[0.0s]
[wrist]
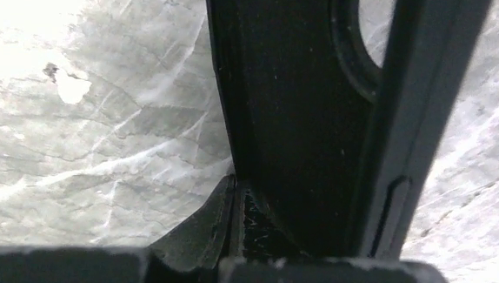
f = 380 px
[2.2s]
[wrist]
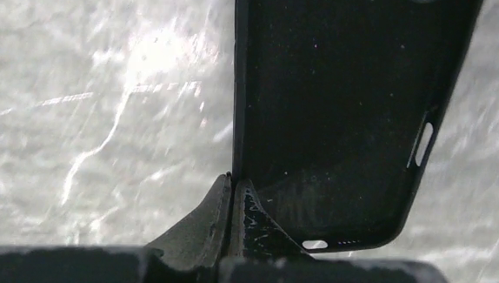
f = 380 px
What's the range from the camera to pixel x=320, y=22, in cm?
13.4 cm
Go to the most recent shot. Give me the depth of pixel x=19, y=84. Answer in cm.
16.6 cm
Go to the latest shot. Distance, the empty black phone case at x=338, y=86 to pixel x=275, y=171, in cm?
4.8 cm
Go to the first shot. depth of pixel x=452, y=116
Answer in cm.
14.5 cm
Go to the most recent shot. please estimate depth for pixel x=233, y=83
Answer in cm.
15.6 cm
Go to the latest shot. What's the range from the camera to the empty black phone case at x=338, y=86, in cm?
14.7 cm
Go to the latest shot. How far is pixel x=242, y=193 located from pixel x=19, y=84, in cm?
11.6 cm
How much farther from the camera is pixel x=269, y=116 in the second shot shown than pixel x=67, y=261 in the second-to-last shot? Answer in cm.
12.2 cm
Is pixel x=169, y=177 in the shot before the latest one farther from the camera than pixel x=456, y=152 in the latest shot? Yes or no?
No
